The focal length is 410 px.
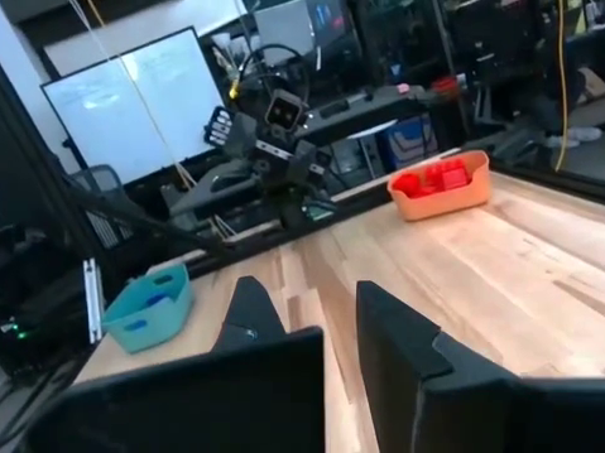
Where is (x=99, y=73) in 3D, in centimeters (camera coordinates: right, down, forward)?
(-152.6, -114.8, 311.2)

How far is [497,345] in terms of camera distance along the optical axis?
1.125 ft

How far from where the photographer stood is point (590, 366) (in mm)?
289

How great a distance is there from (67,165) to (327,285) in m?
3.334

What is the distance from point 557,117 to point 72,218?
320.9cm

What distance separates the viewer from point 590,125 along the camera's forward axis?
3059 mm

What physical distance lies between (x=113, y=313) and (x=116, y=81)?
3029mm

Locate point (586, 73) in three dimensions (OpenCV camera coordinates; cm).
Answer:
(243.6, -131.1, 338.5)

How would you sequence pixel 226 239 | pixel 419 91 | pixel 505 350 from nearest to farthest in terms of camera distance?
pixel 505 350 < pixel 226 239 < pixel 419 91

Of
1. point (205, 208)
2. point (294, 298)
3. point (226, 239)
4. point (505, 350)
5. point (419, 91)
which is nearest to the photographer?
point (505, 350)

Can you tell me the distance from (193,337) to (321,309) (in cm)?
18.7

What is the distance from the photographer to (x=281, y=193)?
0.763 m

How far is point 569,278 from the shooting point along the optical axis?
385mm

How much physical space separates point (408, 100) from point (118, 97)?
9.041 feet

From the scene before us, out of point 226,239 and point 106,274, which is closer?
point 106,274

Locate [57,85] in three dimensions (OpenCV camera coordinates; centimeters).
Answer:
(-182.4, -105.4, 309.5)

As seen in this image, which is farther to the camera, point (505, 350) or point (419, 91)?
point (419, 91)

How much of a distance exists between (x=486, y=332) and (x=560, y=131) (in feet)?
10.571

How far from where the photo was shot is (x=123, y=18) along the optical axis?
317.3cm

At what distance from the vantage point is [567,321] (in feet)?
1.102

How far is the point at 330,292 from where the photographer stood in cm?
54.0

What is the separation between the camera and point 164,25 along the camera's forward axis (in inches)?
126.38

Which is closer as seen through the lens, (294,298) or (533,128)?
(294,298)
